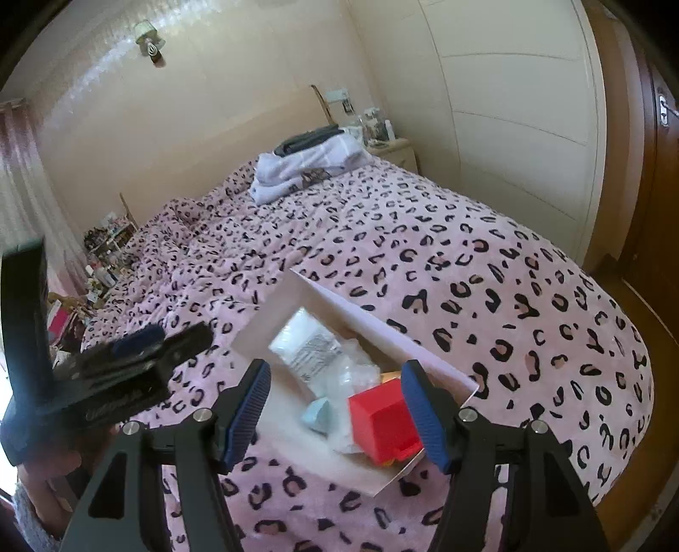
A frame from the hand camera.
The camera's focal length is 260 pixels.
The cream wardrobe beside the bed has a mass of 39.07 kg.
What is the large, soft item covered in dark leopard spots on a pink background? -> A bed cover
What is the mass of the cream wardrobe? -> 39.07 kg
I need to know if the cream wardrobe at <509, 106> is closer than 40 centimetres to the camera. Answer yes or no. -> No.
what is distance between the red cube-shaped box at <382, 421> and the nightstand at <395, 151>
(Unit: cm) Roughly is fine. -> 172
What's the camera depth reading for the red cube-shaped box at <382, 421> (cm)? Roughly is fine. -> 16
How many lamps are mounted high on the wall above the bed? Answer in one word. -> One
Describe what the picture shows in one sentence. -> A gripper with blue-padded fingers is held over an open white box containing a red object and clear plastic packaging, on a bed with a pink leopard-print cover in a bedroom.
